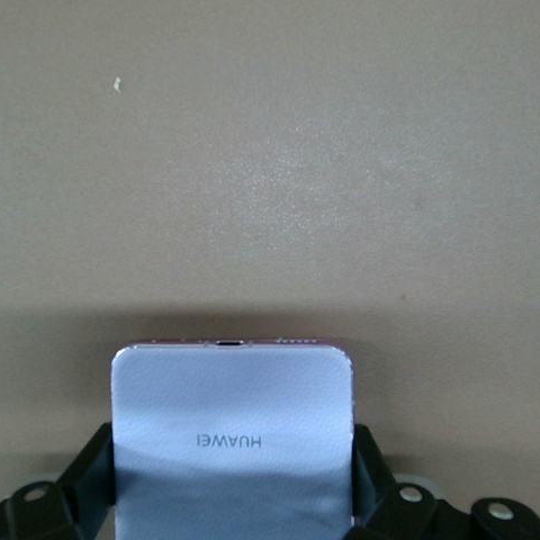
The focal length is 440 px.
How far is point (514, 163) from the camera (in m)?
0.144
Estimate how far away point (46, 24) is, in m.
0.145
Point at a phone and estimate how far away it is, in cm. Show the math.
Position in the image: (234, 430)
Edges: (114, 439), (351, 439)
Apparent span = 351 - 114 = 237 px
True span ≈ 7.1 cm
Depth = focal length · true span / apparent span = 440 · 7.1 / 237 = 13.2 cm
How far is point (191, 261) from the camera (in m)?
0.146
